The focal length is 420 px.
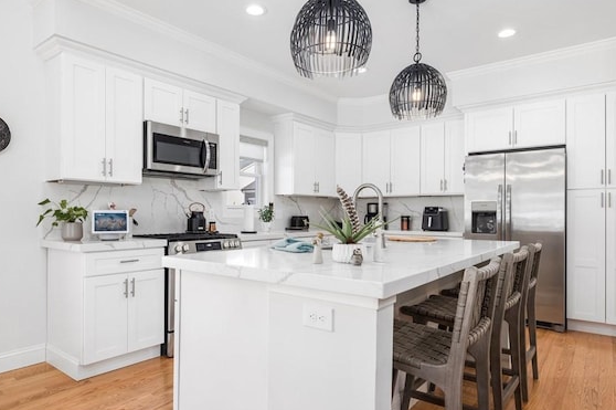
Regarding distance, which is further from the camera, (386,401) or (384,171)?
(384,171)

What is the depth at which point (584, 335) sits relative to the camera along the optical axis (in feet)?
13.3

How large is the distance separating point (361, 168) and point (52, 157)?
391cm

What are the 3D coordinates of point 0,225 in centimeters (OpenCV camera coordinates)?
(-226, 15, 301)

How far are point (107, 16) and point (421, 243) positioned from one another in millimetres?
2958

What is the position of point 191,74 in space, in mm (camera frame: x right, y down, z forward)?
(-1084, -1209, 3879)

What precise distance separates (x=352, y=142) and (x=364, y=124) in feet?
0.97

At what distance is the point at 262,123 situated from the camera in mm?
5289

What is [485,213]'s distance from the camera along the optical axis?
4597 mm

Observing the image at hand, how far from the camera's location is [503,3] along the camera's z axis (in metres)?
3.30

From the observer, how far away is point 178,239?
3.44m

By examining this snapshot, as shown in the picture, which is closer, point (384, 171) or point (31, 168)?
point (31, 168)

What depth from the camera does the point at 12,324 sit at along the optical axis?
10.0ft

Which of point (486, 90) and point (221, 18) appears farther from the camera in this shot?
point (486, 90)

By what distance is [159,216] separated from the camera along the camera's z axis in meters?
4.01

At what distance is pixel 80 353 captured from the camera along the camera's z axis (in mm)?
2842

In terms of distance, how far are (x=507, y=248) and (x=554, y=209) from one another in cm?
181

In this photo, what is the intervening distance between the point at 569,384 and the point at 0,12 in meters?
4.84

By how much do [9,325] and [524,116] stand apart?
5076mm

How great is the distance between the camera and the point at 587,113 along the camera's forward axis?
163 inches

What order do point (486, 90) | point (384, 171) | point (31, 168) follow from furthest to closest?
point (384, 171) > point (486, 90) > point (31, 168)

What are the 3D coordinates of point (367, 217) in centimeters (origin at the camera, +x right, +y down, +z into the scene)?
(89, 19, 627)

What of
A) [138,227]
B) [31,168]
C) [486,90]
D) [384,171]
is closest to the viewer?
[31,168]
